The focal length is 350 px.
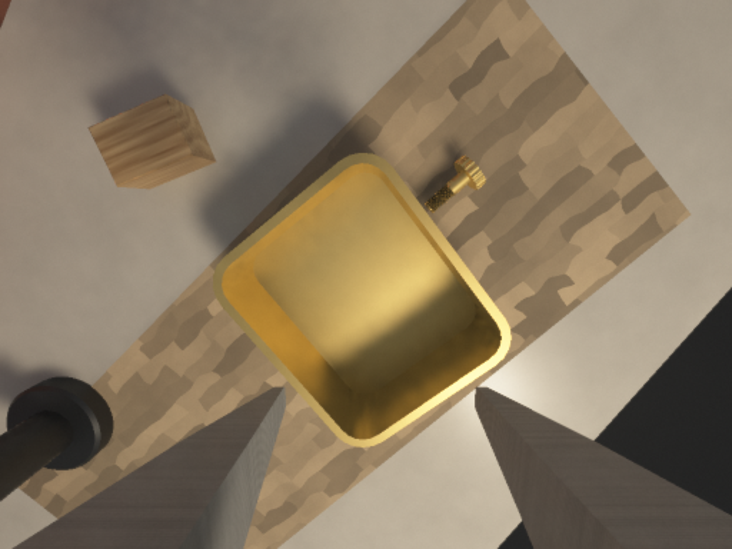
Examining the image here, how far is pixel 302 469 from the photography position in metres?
0.353

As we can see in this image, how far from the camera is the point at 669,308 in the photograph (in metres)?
0.313

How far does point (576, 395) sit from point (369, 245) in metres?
0.244

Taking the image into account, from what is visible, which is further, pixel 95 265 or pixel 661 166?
pixel 95 265

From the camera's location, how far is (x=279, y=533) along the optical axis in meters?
0.369

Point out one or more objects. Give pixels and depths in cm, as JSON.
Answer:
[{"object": "bolt", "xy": [453, 186], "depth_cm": 27.6}, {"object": "block", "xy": [152, 143], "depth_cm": 25.5}, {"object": "bin", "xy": [362, 302], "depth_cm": 31.4}]

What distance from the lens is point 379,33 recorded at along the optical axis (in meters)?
0.275

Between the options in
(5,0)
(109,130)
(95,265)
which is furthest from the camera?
(5,0)

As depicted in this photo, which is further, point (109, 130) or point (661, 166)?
point (661, 166)

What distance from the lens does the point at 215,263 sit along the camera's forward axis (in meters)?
0.313

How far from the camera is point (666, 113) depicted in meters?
0.282

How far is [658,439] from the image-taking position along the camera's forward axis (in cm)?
128.8

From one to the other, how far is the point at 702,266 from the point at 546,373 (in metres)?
0.162

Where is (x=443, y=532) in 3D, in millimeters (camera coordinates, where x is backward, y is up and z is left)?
(-365, -271, -82)

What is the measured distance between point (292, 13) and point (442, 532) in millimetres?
505

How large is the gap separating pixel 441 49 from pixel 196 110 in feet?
0.673

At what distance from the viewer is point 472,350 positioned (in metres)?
0.277

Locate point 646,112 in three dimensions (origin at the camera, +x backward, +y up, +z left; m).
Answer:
(-0.282, 0.132, -0.228)
